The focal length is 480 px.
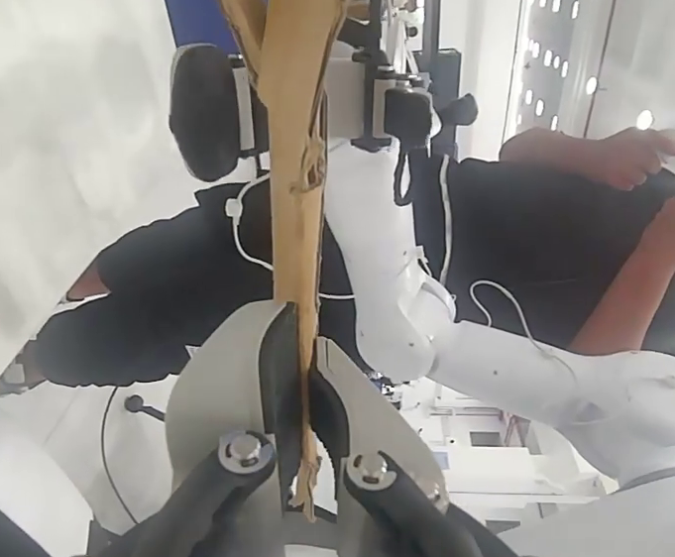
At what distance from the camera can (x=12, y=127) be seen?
0.955ft

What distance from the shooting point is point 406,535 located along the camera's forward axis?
7.6 centimetres

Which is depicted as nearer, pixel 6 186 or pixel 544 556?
pixel 6 186

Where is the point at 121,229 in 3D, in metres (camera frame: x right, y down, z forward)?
(-0.189, -0.043, 0.412)

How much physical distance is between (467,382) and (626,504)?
220 mm

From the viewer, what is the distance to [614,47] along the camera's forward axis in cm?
641.2

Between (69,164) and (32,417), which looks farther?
(32,417)

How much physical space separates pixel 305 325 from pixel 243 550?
0.226 ft

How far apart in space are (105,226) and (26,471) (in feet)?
1.728

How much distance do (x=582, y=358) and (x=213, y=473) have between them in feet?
1.777

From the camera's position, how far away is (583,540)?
35.9 cm

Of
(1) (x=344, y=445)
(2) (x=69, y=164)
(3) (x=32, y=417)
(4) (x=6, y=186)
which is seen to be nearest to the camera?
(1) (x=344, y=445)

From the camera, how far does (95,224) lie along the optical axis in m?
0.374

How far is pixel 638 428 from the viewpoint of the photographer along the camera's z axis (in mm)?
475

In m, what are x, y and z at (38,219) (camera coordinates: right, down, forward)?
(-0.198, -0.040, 0.307)

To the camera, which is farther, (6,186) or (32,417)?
(32,417)

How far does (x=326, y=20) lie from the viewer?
0.391 feet

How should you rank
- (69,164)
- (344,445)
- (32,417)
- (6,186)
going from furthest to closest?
(32,417)
(69,164)
(6,186)
(344,445)

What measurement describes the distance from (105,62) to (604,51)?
300.27 inches

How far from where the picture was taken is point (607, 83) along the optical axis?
21.366 feet

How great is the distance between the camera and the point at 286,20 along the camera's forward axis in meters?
0.121

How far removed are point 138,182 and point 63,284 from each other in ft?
0.497

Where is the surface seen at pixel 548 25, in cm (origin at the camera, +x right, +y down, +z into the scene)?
(274.9, -328.6, 669.2)
